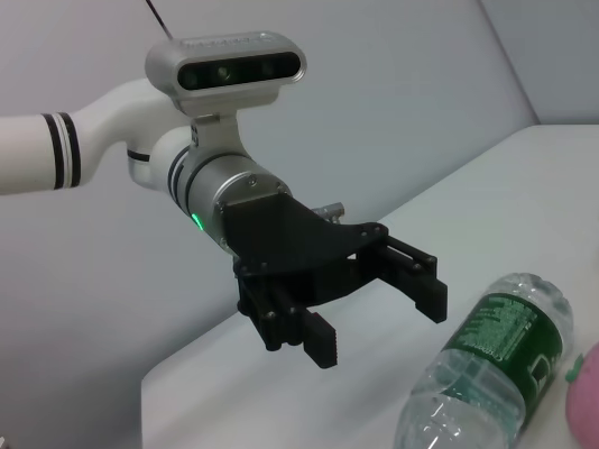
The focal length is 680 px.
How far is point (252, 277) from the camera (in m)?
0.371
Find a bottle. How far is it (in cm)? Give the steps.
Location: (467, 410)
Endpoints: (438, 355), (532, 412)
Size in the image = √((532 - 438)² + (412 - 355)²) = 110 px
Actual size ≈ 5.9 cm
Distance from the camera = focal length · actual size / size in the image = 680 · 5.9 / 110 = 36.5 cm
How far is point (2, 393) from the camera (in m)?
0.769
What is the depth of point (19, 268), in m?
0.759
